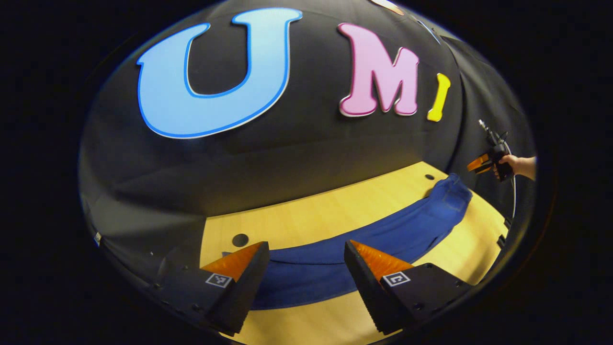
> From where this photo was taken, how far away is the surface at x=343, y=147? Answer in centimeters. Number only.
47.6
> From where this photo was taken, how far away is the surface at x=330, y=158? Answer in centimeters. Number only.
48.9
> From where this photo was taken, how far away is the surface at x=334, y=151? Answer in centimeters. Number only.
47.6
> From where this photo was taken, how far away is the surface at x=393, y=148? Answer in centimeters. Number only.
55.2
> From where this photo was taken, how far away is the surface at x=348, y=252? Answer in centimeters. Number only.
12.7
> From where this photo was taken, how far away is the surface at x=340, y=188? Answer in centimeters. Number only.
57.8
